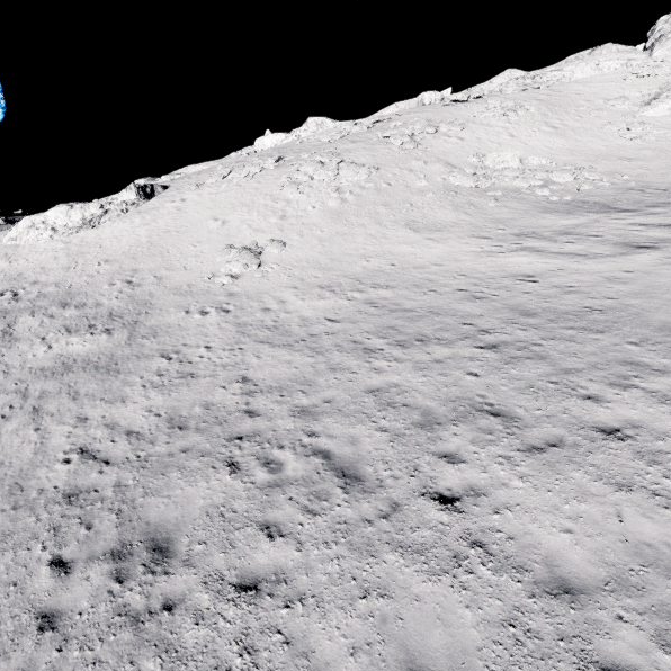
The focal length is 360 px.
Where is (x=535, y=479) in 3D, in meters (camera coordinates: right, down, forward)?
(4.08, 2.93, 7.22)

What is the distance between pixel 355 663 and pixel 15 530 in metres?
8.41

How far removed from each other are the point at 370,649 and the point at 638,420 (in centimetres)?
753

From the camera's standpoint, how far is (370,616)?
559 cm

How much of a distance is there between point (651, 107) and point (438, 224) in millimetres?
29082

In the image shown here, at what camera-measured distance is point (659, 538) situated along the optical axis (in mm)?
5885

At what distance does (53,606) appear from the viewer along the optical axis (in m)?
6.63

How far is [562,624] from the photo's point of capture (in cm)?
511

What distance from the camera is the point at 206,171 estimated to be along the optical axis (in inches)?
1587

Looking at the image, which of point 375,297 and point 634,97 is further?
point 634,97

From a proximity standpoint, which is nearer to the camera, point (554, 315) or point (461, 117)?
point (554, 315)

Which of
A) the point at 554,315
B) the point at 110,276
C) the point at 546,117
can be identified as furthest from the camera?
the point at 546,117

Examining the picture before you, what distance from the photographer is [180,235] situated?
89.5ft

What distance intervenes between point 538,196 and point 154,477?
26829 mm

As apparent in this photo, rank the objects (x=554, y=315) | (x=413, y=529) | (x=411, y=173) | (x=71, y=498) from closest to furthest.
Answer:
(x=413, y=529) → (x=71, y=498) → (x=554, y=315) → (x=411, y=173)

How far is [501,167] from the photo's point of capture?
27833 mm

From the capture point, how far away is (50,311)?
2066cm

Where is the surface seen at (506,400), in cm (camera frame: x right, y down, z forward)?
(447, 170, 932)

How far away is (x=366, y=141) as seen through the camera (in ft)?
116

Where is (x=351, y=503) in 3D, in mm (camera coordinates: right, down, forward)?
(343, 3521, 7445)

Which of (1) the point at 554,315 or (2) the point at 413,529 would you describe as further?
(1) the point at 554,315

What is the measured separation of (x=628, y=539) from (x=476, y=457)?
279 centimetres

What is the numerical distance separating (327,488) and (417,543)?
224 cm
